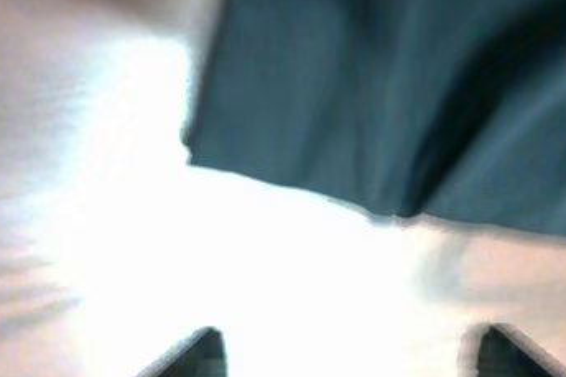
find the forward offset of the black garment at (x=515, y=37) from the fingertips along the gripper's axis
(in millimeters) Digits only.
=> 104
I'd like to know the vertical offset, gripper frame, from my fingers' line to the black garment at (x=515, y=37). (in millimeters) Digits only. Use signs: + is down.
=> -32
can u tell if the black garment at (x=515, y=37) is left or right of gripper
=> right
